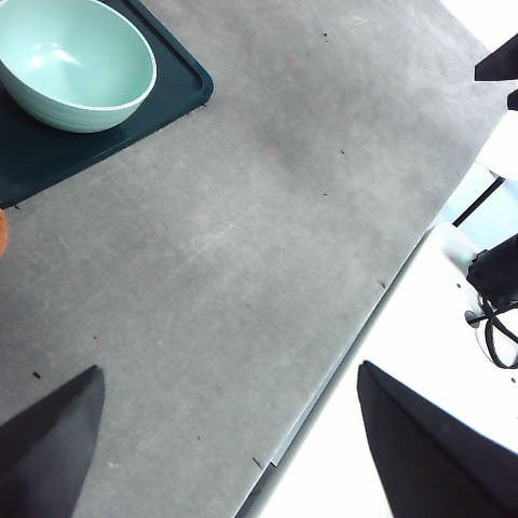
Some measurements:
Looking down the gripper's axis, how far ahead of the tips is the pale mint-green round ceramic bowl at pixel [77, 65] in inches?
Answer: about 13.7 inches
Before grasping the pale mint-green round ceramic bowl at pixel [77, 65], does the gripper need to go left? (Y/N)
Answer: Y
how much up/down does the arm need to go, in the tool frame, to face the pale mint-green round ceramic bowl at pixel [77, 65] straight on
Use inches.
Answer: 3.1 inches up
